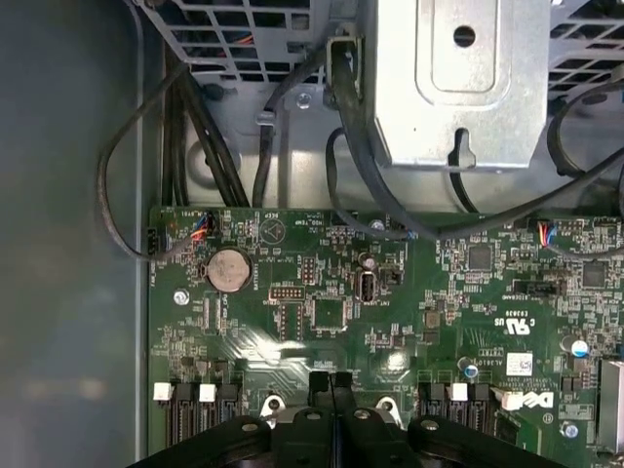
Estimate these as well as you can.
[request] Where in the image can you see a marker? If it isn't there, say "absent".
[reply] absent
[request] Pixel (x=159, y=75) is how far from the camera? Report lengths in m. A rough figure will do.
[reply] 0.19
